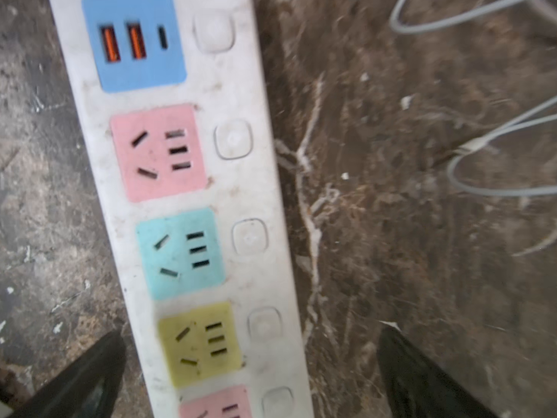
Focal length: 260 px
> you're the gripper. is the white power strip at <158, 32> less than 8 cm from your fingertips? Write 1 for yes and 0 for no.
0
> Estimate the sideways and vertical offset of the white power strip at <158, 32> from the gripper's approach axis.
left: 3.5 cm / up: 9.7 cm
